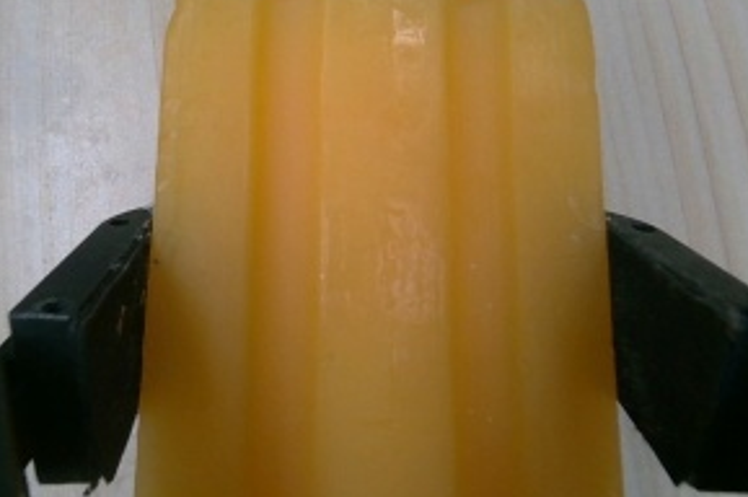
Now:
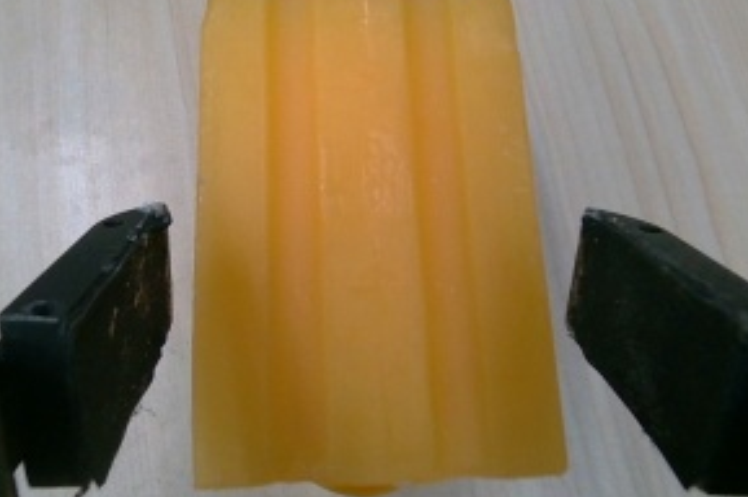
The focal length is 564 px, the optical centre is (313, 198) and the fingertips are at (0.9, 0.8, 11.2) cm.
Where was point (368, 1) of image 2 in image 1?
[397, 9]
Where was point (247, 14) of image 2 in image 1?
[227, 20]
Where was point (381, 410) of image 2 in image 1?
out of view
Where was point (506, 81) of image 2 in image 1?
[577, 131]
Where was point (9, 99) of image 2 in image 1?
out of view
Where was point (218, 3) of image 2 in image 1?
[191, 2]
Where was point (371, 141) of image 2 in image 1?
[392, 210]
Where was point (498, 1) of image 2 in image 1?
[573, 19]
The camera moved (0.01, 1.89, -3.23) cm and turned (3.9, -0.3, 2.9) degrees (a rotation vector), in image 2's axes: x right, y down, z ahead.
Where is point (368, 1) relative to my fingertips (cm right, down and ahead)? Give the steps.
In image 1: (397, 9)
Lens distortion: small
Corrected for the turn = (397, 9) rotated by (-3.9, 0.3, -2.9) degrees = (390, 47)
Shift in y = 47 - 1 = 46 px
Pixels from centre = 47 - 198 = -151 px
Depth = (focal length * move down - pixels from centre * move ahead) / shift = (564 * 1.89 - (-151) * (-3.23)) / 46 = (1065.96 - 487.73) / 46 = 578.23 / 46 = 12.6 cm
Right of the camera = (x - centre x) * depth / focal length = (368 - 313) * 12.6 / 564 = 1.2 cm
Down from the camera = (y - centre y) * depth / focal length = (1 - 198) * 12.6 / 564 = -4.4 cm
From the fingertips = (right, down, depth) - fingertips = (1.2, -4.4, 12.6) - (0.9, 0.8, 11.2) = (0.3, -5.2, 1.4) cm
Between the fingers? no
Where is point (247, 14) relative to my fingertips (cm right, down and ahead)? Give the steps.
In image 1: (227, 20)
Lens distortion: small
Corrected for the turn = (227, 20) rotated by (-3.9, 0.3, -2.9) degrees = (224, 66)
Shift in y = 66 - 14 = 52 px
Pixels from centre = 66 - 198 = -132 px
Depth = (focal length * move down - pixels from centre * move ahead) / shift = (564 * 1.89 - (-132) * (-3.23)) / 52 = (1065.96 - 426.36) / 52 = 639.6 / 52 = 12.3 cm
Right of the camera = (x - centre x) * depth / focal length = (247 - 313) * 12.3 / 564 = -1.4 cm
Down from the camera = (y - centre y) * depth / focal length = (14 - 198) * 12.3 / 564 = -4.0 cm
From the fingertips = (right, down, depth) - fingertips = (-1.4, -4.0, 12.3) - (0.9, 0.8, 11.2) = (-2.3, -4.8, 1.1) cm
Between the fingers? no
